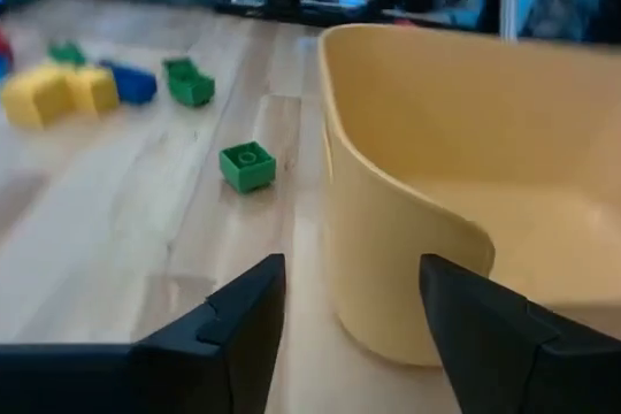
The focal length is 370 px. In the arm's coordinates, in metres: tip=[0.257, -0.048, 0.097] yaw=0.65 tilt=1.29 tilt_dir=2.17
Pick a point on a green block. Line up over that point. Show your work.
Green block: pixel (246, 161)
Going straight down, the gripper lands at: (306, 412)
Error right in the picture: about -0.053 m
Error up in the picture: about 0.165 m
Picture right, in the arm's axes = (cos(yaw), sin(yaw)) = (cos(0.65), sin(0.65)) = (0.796, 0.605)
Picture up, in the arm's axes = (-sin(yaw), cos(yaw)) = (-0.605, 0.796)
Move = error right * picture right + error up * picture up = -0.053 * (0.796, 0.605) + 0.165 * (-0.605, 0.796) = (-0.142, 0.099) m
New position = tip + move = (0.257, -0.048) + (-0.142, 0.099) = (0.115, 0.051) m
Distance to move = sqrt((-0.142)^2 + 0.099^2) = 0.173 m
Already lined up (within 0.02 m)? 0.173 >= 0.02, so no
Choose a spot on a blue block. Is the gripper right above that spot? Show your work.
Blue block: pixel (136, 84)
Going straight down, the gripper lands at: (306, 412)
Error right in the picture: about -0.172 m
Error up in the picture: about 0.265 m
Picture right, in the arm's axes = (cos(yaw), sin(yaw)) = (cos(0.65), sin(0.65)) = (0.796, 0.605)
Picture up, in the arm's axes = (-sin(yaw), cos(yaw)) = (-0.605, 0.796)
Move = error right * picture right + error up * picture up = -0.172 * (0.796, 0.605) + 0.265 * (-0.605, 0.796) = (-0.297, 0.107) m
New position = tip + move = (0.257, -0.048) + (-0.297, 0.107) = (-0.040, 0.059) m
Distance to move = sqrt((-0.297)^2 + 0.107^2) = 0.316 m
Lined up (within 0.02 m)? 0.316 >= 0.02, so no
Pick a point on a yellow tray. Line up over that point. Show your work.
Yellow tray: pixel (504, 143)
Going straight down, the gripper lands at: (306, 412)
Error right in the picture: about 0.145 m
Error up in the picture: about 0.195 m
Picture right, in the arm's axes = (cos(yaw), sin(yaw)) = (cos(0.65), sin(0.65)) = (0.796, 0.605)
Picture up, in the arm's axes = (-sin(yaw), cos(yaw)) = (-0.605, 0.796)
Move = error right * picture right + error up * picture up = 0.145 * (0.796, 0.605) + 0.195 * (-0.605, 0.796) = (-0.003, 0.243) m
New position = tip + move = (0.257, -0.048) + (-0.003, 0.243) = (0.254, 0.195) m
Distance to move = sqrt((-0.003)^2 + 0.243^2) = 0.243 m
Already lined up (within 0.02 m)? 0.243 >= 0.02, so no
